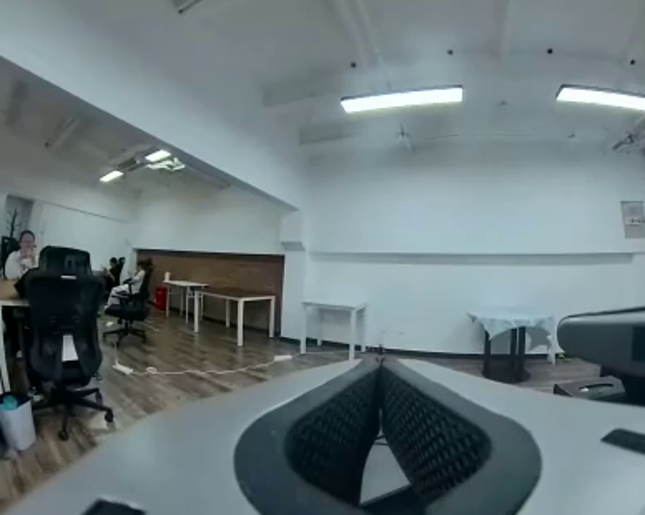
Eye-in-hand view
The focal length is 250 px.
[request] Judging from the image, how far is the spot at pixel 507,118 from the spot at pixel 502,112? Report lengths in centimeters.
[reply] About 13 cm.
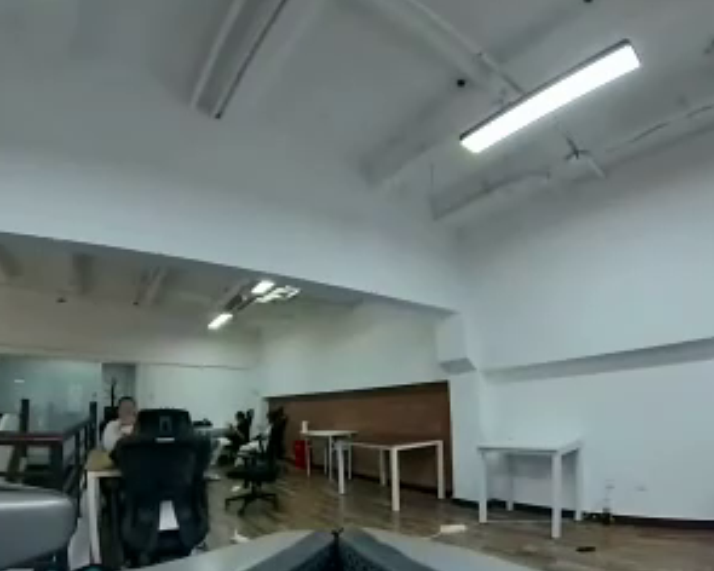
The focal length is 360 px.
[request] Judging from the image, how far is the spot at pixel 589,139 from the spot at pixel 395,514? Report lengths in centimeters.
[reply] About 434 cm.
